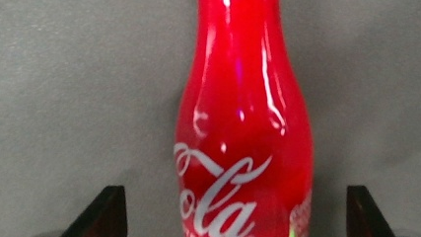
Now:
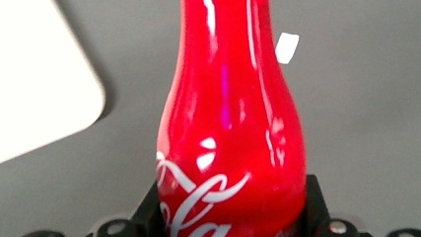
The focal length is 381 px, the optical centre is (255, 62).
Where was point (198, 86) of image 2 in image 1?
moved
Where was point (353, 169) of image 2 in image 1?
out of view
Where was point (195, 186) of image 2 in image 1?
moved
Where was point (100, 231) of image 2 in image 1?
on the gripper
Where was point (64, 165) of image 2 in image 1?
out of view
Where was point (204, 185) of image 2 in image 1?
moved
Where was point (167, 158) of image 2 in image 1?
moved
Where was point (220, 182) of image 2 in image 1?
moved
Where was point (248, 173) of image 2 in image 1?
moved
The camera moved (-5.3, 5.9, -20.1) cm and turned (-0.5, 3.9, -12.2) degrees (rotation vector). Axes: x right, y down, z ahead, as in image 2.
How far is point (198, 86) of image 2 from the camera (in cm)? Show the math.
Same point in image 1: it moved, so can't triangulate
Depth by eye ≈ 11.4 cm
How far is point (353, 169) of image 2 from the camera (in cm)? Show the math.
Same point in image 1: out of view, so can't triangulate
Depth by eye ≈ 40.6 cm
